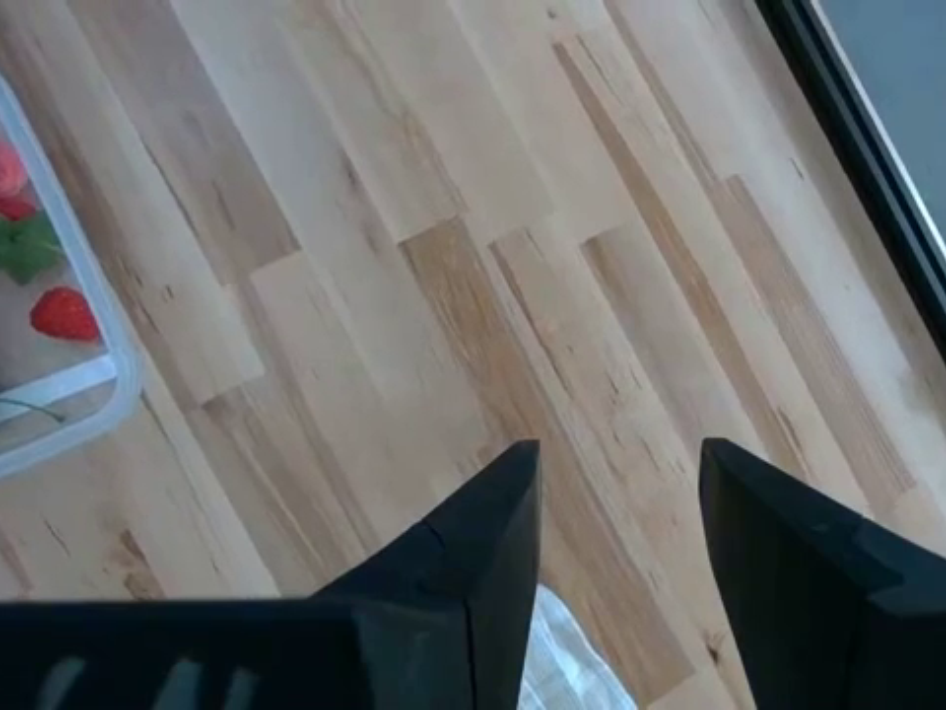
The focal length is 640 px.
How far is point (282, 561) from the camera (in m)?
0.319
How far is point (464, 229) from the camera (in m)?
0.357
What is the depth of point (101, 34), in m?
0.324
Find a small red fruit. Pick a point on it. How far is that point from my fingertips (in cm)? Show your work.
Where the fingertips would meet: at (629, 467), depth: about 10.9 cm
Small red fruit: at (64, 318), depth: about 29.3 cm
Ahead = object depth - fingertip depth = 29.3 - 10.9 = 18.4 cm
Right of the fingertips: about -24.3 cm
Down from the fingertips: about -3.7 cm
Straight-line distance = sqrt(ahead^2 + right^2 + down^2) = sqrt(18.4^2 + (-24.3)^2 + (-3.7)^2) = 30.7 cm
